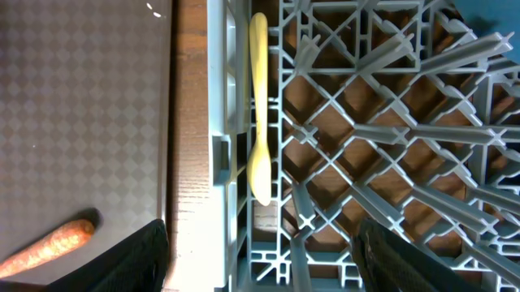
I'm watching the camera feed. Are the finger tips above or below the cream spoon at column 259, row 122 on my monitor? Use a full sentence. In the photo, the finger tips are below the cream spoon at column 259, row 122.
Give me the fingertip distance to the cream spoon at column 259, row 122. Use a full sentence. The distance separating the cream spoon at column 259, row 122 from the fingertips is 0.138 m.
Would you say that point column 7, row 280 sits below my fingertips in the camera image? Yes.
